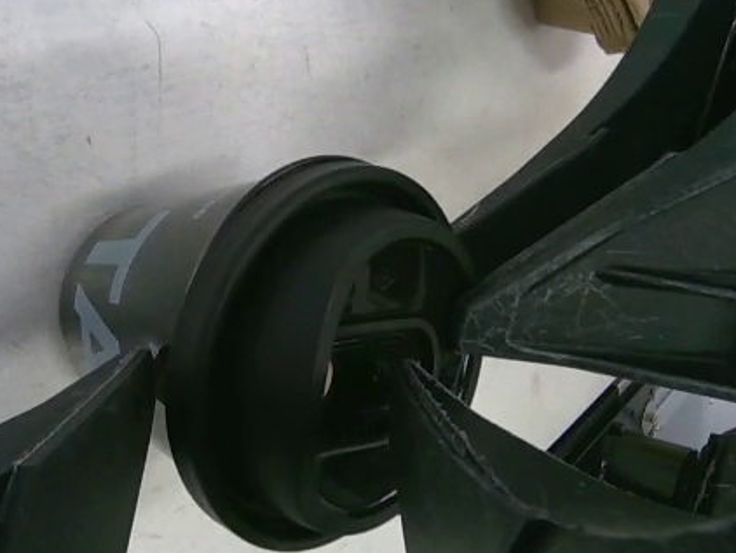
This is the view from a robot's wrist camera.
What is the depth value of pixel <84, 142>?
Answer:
202 millimetres
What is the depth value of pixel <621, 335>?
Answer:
170 millimetres
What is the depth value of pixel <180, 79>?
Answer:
225 millimetres
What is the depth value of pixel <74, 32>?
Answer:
195 millimetres
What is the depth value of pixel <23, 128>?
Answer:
187 millimetres
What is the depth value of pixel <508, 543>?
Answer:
68 millimetres
